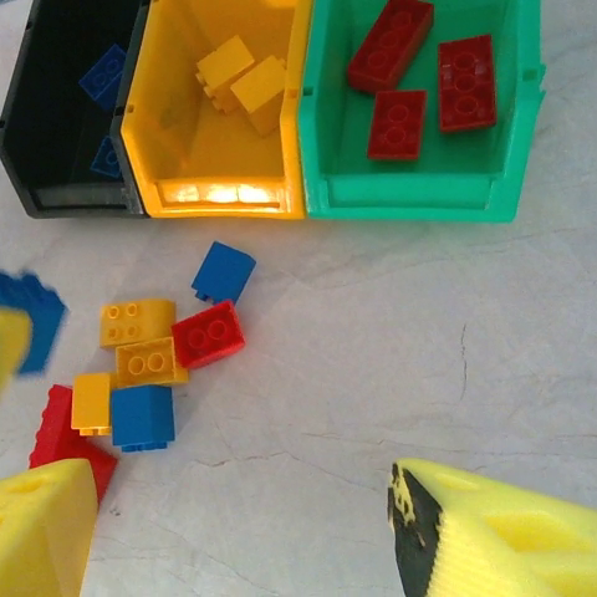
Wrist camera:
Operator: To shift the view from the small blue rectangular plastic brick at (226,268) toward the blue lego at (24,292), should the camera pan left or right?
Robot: left
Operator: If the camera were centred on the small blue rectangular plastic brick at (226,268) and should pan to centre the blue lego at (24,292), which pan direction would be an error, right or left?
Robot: right
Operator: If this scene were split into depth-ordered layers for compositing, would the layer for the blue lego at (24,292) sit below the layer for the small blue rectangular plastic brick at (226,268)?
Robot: no
